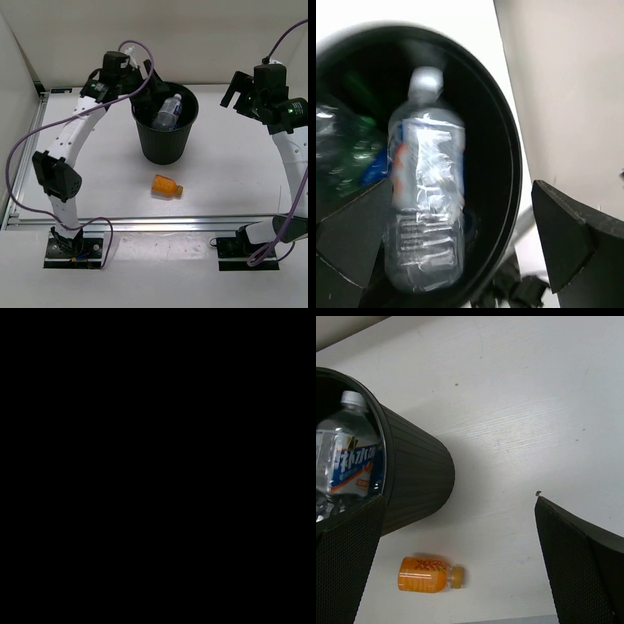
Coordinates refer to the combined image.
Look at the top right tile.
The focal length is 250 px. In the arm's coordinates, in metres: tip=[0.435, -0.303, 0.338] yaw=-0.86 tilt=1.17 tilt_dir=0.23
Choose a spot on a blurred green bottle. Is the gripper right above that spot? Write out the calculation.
Blurred green bottle: at (358, 122)
Where the gripper would land: (340, 180)
Gap right in the image ≈ 0.018 m
Gap up in the image ≈ 0.069 m
Image right, in the arm's axes = (cos(yaw), sin(yaw)) = (cos(-0.86), sin(-0.86)) = (0.652, -0.758)
Image up, in the arm's axes = (-sin(yaw), cos(yaw)) = (0.758, 0.652)
Move = gap right · image right + gap up · image up = 0.018 · (0.652, -0.758) + 0.069 · (0.758, 0.652) = (0.064, 0.031) m
Goal = tip + move = (0.435, -0.303) + (0.064, 0.031) = (0.499, -0.272) m
Distance to move = √(0.064² + 0.031²) = 0.071 m
Lined up (within 0.02 m)? 0.071 ≥ 0.02, so no
